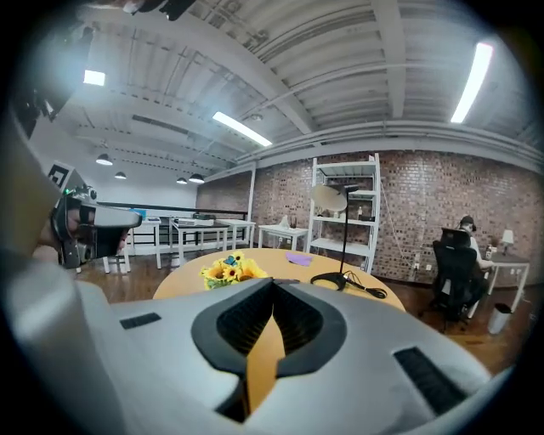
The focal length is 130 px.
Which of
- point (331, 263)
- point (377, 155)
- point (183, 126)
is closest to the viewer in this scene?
point (331, 263)

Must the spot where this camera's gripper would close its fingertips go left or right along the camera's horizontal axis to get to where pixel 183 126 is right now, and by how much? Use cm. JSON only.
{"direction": "left", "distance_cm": 178.9}

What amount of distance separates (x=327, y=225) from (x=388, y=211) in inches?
44.00

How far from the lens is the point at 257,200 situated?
374.3 cm

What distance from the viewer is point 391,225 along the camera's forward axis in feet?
5.449

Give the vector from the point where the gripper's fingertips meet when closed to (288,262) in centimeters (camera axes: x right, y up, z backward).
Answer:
(10.6, -23.1, -63.7)

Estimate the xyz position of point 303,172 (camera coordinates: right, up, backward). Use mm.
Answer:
(707, 985, -2813)

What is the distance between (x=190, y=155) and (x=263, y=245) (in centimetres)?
386.6

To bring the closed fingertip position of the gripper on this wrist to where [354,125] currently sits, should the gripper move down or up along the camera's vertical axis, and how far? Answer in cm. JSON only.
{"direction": "up", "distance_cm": 150.9}

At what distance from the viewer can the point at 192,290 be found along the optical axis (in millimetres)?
348

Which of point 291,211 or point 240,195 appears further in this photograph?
point 240,195

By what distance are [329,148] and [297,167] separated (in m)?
0.835

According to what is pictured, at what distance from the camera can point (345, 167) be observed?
175.6 cm

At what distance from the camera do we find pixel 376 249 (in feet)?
5.899

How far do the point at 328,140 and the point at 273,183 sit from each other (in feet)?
5.631

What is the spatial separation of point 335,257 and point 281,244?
128.6 centimetres

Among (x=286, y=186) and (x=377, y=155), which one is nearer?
(x=377, y=155)

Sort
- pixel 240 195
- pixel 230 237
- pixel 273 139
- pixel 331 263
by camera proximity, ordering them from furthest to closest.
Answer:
pixel 240 195
pixel 230 237
pixel 273 139
pixel 331 263

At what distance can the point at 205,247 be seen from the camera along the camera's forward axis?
284.2 centimetres

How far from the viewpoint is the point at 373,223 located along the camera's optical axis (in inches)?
55.42

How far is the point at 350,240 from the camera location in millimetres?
2101

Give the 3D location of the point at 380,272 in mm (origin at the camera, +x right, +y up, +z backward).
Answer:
(1848, -966, -1702)

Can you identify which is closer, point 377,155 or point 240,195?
point 377,155

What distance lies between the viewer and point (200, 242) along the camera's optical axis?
293.1cm

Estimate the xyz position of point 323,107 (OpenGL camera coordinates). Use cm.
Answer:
(89.2, 188.8, -175.1)

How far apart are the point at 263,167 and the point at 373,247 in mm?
3322

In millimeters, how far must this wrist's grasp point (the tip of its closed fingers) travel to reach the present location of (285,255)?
814
